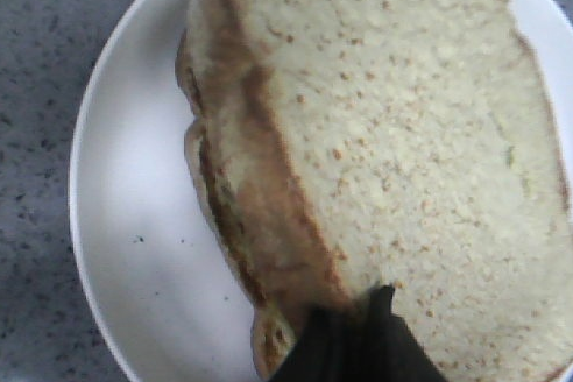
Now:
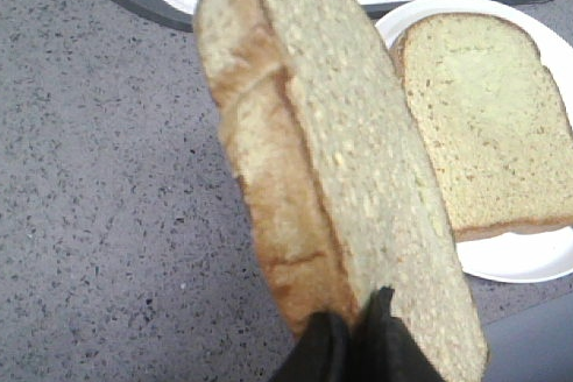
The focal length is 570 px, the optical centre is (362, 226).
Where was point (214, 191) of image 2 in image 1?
out of view
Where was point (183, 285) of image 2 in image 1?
out of view
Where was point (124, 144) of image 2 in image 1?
out of view
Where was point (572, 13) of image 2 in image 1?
out of view
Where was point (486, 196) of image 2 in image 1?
hidden
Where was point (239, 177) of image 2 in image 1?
moved
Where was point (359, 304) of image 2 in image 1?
moved
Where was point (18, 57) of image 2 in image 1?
out of view
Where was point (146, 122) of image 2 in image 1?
out of view
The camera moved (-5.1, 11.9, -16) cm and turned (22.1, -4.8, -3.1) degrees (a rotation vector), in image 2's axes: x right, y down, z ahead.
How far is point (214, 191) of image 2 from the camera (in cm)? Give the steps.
Same point in image 1: out of view, so can't triangulate
Estimated depth ≈ 28.9 cm
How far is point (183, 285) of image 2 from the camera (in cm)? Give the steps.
Same point in image 1: out of view, so can't triangulate
Estimated depth ≈ 26.9 cm
